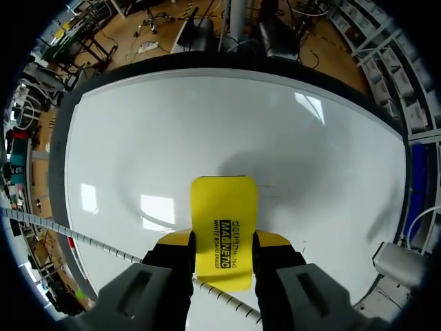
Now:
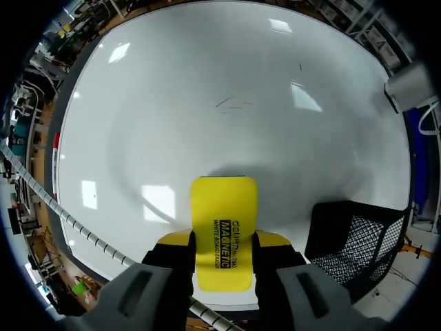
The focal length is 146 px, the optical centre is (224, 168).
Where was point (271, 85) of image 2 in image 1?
hidden
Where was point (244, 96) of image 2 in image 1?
hidden
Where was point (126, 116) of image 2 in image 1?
hidden
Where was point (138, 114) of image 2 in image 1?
hidden
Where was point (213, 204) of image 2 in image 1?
moved
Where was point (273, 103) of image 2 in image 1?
hidden
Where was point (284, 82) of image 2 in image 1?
hidden
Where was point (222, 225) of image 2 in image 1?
moved
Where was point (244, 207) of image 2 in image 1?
moved
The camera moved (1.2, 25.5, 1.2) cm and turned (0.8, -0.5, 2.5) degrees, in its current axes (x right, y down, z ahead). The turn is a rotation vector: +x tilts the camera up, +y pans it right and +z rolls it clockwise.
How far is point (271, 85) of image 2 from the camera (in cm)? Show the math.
In image 1: hidden, so can't triangulate
Estimated depth: about 14.4 cm
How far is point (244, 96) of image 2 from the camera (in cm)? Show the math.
In image 1: hidden, so can't triangulate
Estimated depth: about 14.4 cm
